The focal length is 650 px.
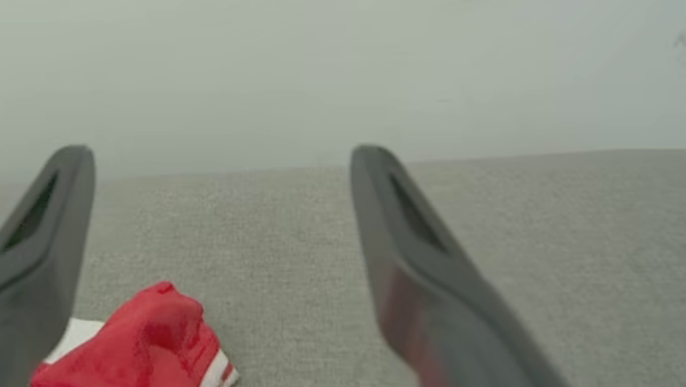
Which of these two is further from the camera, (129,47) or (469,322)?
(129,47)

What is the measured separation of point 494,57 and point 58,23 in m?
0.43

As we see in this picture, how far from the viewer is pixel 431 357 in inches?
3.19

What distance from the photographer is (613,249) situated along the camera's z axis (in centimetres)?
40.6

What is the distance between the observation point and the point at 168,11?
595 mm

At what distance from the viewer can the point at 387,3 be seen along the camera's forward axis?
610 mm

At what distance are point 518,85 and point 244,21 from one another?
0.28 metres

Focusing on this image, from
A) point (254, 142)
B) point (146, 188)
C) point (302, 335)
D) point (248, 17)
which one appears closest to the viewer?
point (302, 335)

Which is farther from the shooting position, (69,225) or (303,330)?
(303,330)

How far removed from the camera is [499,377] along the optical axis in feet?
0.24

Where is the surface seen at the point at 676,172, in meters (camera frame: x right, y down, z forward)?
(0.227, -0.016, 0.494)

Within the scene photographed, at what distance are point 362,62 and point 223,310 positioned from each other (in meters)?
0.35

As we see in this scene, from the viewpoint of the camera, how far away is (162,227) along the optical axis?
0.43 meters

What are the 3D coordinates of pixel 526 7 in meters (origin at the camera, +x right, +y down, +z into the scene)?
(0.167, -0.173, 0.623)

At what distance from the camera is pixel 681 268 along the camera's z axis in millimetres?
394

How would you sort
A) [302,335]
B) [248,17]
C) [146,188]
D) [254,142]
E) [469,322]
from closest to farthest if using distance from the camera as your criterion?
1. [469,322]
2. [302,335]
3. [146,188]
4. [248,17]
5. [254,142]

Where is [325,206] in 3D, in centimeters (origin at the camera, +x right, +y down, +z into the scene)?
(-1.3, 0.8, 44.8)

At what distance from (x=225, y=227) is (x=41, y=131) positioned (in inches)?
13.76

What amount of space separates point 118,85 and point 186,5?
0.11 metres

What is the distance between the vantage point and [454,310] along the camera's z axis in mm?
81

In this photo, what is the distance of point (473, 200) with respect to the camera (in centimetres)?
45.4

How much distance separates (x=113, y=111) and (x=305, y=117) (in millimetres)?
203

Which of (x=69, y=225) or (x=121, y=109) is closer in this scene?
(x=69, y=225)
